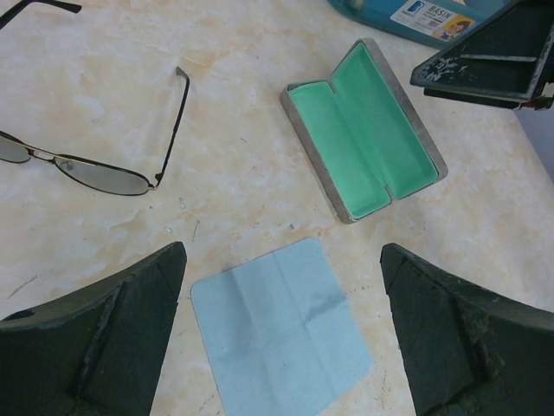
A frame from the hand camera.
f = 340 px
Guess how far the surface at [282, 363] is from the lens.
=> 275 mm.
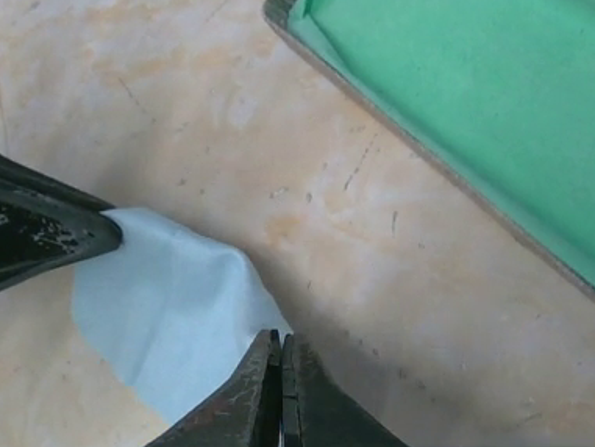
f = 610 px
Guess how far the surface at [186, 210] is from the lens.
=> 236 mm.
